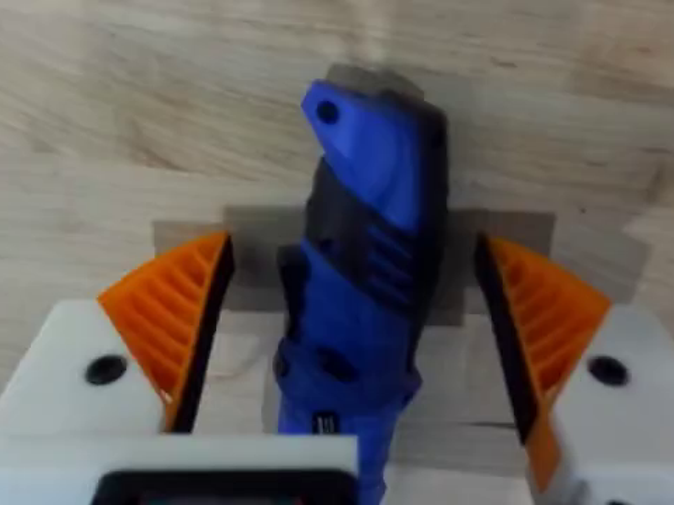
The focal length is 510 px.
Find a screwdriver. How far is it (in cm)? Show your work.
Location: (360, 267)
Edge pixels: (281, 274), (431, 297)
Size in the image = √((431 - 281)² + (297 - 274)²) = 152 px
Physical size ≈ 5.2 cm
Distance = focal length × physical size / size in the image = 510 × 5.2 / 152 = 17.4 cm
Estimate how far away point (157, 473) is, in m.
0.084
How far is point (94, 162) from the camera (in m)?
0.193
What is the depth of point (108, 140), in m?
0.190
